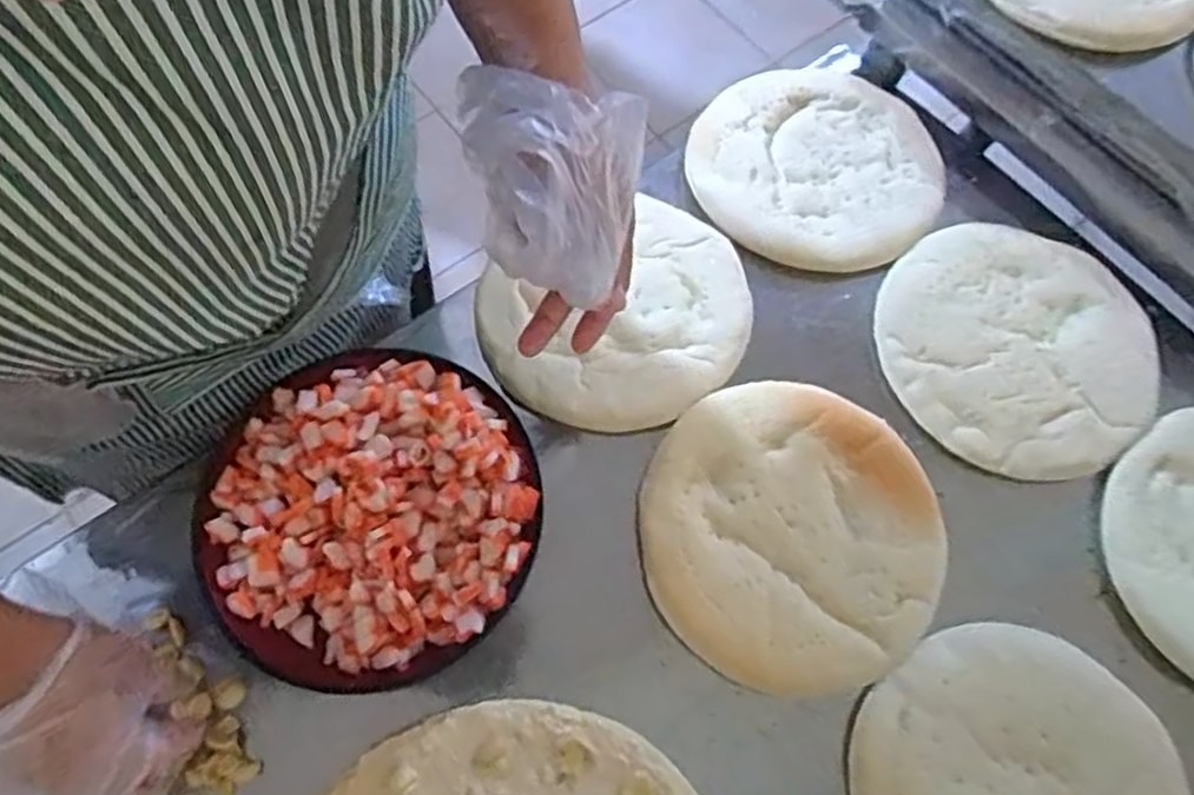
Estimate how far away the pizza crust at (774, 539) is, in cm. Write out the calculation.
Edges: (792, 381), (792, 696)
True span ≈ 20.9 cm
Apparent span = 696 − 381 = 315 px
Focal length ≈ 820 px
Distance from the camera = focal length × true span / apparent span = 820 × 20.9 / 315 = 54.4 cm
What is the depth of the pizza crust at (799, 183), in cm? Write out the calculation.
Edges: (683, 170), (945, 170)
True span ≈ 21.2 cm
Apparent span = 945 − 683 = 262 px
Distance from the camera = focal length × true span / apparent span = 820 × 21.2 / 262 = 66.4 cm
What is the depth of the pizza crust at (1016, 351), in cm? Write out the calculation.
Edges: (875, 351), (1159, 351)
True span ≈ 20.6 cm
Apparent span = 1159 − 875 = 284 px
Distance from the camera = focal length × true span / apparent span = 820 × 20.6 / 284 = 59.5 cm
